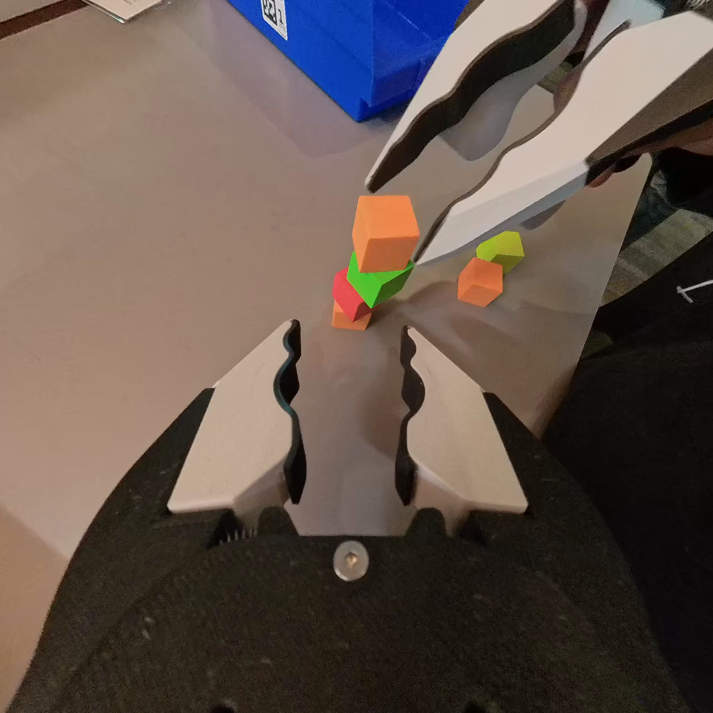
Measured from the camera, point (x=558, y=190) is 10cm away.
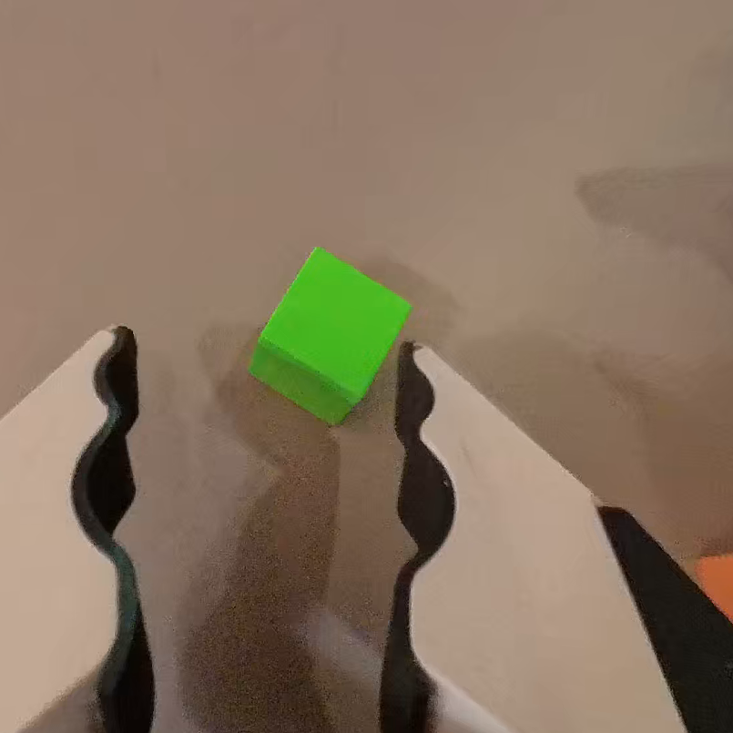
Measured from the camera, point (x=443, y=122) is 21cm away.
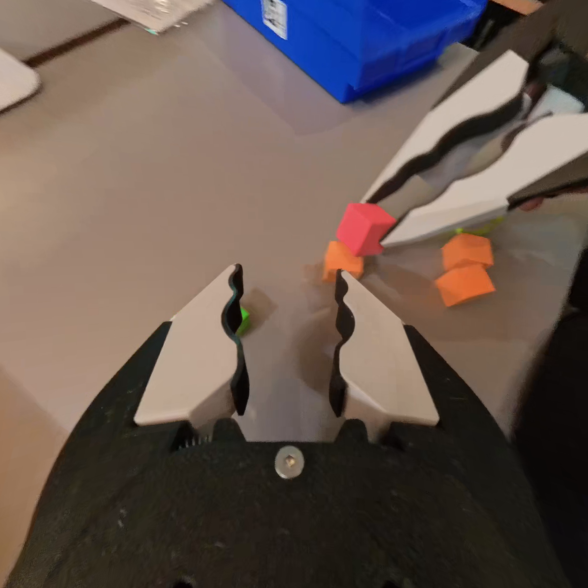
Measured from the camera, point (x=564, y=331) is 21cm away.
